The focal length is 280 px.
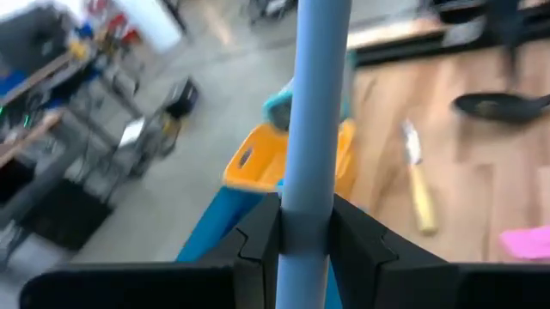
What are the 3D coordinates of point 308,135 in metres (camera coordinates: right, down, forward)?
(0.010, -0.007, 0.088)

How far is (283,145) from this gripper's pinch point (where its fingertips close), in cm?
45.6

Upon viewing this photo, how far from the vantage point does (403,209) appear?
375 mm

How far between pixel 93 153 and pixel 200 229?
264.7 centimetres

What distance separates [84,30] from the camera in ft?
8.746

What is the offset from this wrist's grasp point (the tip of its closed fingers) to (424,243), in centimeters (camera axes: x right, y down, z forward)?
(16.8, 8.5, 22.4)

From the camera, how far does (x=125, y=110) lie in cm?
403.6

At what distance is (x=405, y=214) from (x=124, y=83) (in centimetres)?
346.6

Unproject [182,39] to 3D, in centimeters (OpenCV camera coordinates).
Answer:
(-187.5, -234.0, 548.3)

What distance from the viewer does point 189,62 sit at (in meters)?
4.638

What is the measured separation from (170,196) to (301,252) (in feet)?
7.628

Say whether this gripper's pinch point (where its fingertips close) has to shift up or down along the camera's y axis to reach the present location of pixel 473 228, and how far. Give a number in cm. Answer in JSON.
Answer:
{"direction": "down", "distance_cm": 6.4}

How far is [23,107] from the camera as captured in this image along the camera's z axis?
241.2 centimetres

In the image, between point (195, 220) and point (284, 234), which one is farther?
point (195, 220)

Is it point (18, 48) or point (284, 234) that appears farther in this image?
point (18, 48)

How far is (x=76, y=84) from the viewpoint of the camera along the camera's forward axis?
2.649 metres

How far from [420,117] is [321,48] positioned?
45.1 cm

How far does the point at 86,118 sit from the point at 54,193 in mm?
1027

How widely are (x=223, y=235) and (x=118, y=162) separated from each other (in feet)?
8.843

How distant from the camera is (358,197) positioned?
419mm

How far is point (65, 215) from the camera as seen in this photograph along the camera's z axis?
215.1cm

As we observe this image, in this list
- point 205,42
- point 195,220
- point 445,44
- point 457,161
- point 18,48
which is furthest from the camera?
point 205,42

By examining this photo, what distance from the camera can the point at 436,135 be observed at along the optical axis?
43.2 centimetres

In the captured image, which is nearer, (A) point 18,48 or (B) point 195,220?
(B) point 195,220

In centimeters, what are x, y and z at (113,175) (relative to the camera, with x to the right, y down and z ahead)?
(-165.3, 18.5, 278.4)

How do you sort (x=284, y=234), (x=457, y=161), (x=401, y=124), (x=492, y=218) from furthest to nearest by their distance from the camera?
(x=401, y=124)
(x=457, y=161)
(x=492, y=218)
(x=284, y=234)

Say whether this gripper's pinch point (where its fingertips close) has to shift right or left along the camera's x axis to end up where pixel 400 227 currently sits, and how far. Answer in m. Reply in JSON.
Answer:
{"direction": "right", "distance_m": 0.150}
